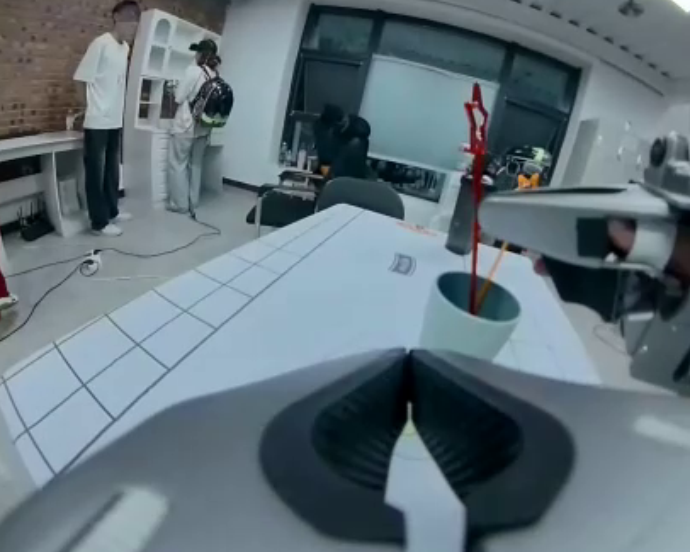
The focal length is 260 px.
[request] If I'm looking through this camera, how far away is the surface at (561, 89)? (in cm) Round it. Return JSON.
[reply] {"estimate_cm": 178}
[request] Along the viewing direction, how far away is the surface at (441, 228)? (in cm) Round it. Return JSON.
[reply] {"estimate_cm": 242}
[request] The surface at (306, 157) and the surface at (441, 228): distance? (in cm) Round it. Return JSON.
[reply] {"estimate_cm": 182}
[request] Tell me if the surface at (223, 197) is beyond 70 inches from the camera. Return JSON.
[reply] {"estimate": true}
